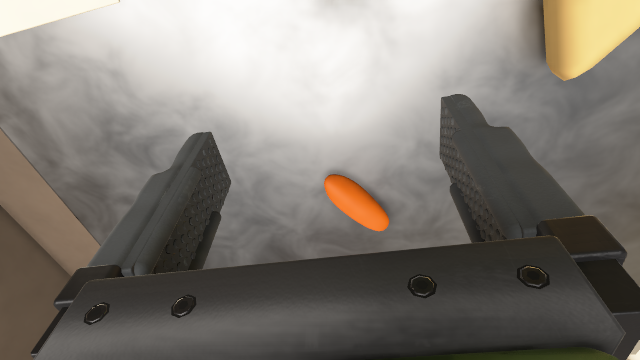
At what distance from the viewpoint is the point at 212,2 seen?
28.7cm

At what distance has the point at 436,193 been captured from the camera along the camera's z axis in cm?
39.1

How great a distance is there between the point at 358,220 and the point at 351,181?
0.05 metres

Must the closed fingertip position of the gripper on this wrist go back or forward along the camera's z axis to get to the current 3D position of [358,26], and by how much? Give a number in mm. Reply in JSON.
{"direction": "forward", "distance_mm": 140}

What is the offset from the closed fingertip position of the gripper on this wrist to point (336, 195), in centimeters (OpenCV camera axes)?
(1.5, 3.2, 22.1)

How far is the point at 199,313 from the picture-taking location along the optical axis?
0.06m

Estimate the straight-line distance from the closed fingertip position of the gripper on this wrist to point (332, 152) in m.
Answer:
0.21

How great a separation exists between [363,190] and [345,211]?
31mm

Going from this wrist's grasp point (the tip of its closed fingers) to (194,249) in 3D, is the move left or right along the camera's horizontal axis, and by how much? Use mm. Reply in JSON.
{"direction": "left", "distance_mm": 47}

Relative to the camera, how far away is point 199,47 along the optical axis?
309 mm

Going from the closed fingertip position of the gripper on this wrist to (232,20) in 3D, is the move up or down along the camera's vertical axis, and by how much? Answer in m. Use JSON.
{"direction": "up", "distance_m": 0.117}

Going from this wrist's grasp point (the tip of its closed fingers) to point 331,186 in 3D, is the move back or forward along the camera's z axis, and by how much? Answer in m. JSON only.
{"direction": "forward", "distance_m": 0.218}

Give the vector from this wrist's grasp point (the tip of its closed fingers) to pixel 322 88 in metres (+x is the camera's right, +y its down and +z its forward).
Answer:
(-0.001, -0.069, 0.173)

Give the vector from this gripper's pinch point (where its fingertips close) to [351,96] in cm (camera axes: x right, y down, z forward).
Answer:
(2.6, -6.2, 17.6)

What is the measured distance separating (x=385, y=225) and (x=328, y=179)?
90 mm

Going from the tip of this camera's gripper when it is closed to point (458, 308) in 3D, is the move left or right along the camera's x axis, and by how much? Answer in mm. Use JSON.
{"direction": "right", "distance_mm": 19}

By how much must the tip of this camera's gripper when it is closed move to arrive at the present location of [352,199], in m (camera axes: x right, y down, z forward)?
(0.032, 0.037, 0.223)

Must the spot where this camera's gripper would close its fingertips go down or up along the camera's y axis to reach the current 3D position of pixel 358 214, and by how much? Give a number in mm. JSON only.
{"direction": "down", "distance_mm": 54}

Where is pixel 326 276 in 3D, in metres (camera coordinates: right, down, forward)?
(0.001, 0.018, 0.065)

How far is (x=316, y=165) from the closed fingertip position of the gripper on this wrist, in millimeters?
224
